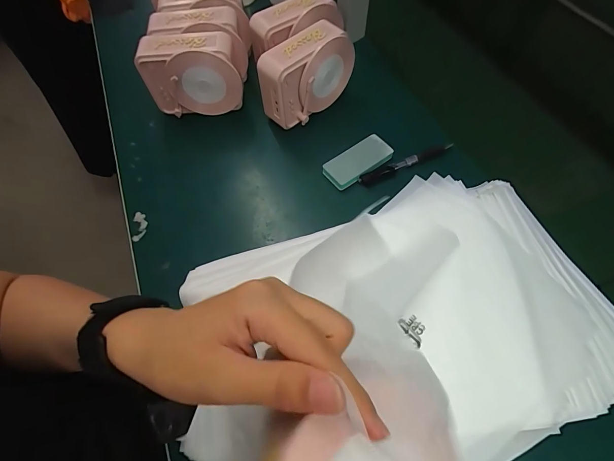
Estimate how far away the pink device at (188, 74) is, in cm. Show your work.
Edge pixels: (140, 74), (240, 74)
Actual size parallel to the image plane: about 14.6 cm
Size in pixels = 240 - 140 = 100 px
Focal length: about 320 px
Distance = focal length * actual size / size in pixels = 320 * 14.6 / 100 = 46.7 cm
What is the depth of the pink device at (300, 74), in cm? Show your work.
Edge pixels: (262, 101), (354, 48)
Actual size parallel to the image plane: about 15.0 cm
Size in pixels = sqrt((354 - 262)^2 + (101 - 48)^2) = 106 px
Distance = focal length * actual size / size in pixels = 320 * 15.0 / 106 = 45.3 cm
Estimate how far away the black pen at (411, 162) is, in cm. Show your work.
Edge pixels: (359, 183), (451, 143)
Actual size parallel to the image plane: about 13.4 cm
Size in pixels = sqrt((451 - 359)^2 + (183 - 143)^2) = 100 px
Distance = focal length * actual size / size in pixels = 320 * 13.4 / 100 = 42.9 cm
